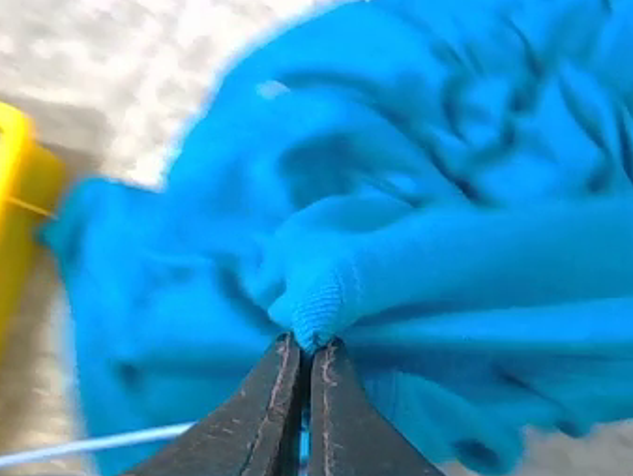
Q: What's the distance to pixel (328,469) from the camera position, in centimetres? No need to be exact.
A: About 8 centimetres.
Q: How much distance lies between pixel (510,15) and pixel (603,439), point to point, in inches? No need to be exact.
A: Roughly 8 inches in a straight line.
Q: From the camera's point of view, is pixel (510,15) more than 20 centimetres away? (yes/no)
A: Yes.
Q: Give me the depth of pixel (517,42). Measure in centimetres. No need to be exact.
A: It's 35 centimetres away.
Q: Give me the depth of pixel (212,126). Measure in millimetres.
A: It's 378 millimetres away.
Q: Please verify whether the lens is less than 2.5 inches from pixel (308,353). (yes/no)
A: No.
